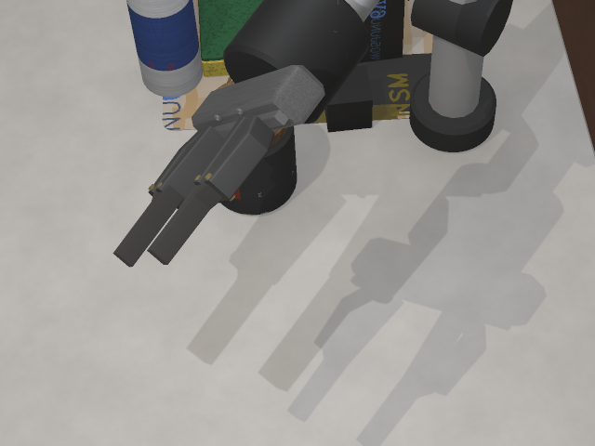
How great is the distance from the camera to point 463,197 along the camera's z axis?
1.286m

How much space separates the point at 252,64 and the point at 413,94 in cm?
45.4

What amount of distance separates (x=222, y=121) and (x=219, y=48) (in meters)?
0.469

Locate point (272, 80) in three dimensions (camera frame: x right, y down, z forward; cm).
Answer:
(-1.5, -8.6, 84.4)

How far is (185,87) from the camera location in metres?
1.355

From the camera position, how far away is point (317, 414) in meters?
1.172

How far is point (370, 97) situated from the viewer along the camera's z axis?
1.299 m

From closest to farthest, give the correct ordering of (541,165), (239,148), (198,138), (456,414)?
(239,148), (198,138), (456,414), (541,165)

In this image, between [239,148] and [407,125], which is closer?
[239,148]

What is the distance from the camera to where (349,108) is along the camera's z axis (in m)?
1.303

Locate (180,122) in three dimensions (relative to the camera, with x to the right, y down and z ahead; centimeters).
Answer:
(-11.2, -9.7, 134.4)

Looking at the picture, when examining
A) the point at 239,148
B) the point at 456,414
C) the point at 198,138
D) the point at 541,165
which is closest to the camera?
the point at 239,148

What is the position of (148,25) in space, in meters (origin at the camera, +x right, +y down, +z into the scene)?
(-0.136, -0.180, 1.275)

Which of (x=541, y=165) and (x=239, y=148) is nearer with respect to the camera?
(x=239, y=148)

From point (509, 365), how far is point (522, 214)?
156 millimetres

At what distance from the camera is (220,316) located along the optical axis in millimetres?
1226

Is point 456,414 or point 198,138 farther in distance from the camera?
point 456,414

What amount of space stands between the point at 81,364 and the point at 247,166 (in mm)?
438

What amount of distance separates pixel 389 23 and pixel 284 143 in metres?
0.197

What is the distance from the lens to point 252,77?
2.933 feet

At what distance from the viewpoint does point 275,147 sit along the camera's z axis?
1.209 m

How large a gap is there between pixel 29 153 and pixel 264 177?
248 millimetres

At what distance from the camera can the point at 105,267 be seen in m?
1.258
